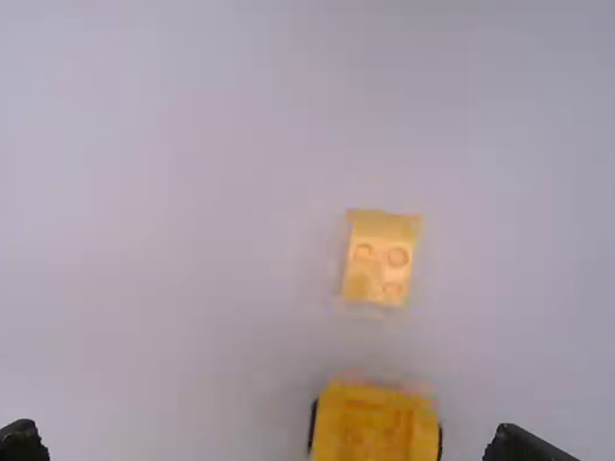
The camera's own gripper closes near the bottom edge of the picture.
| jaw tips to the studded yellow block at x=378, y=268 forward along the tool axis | 0.128 metres |
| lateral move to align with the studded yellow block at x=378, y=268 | 0.054 metres right |
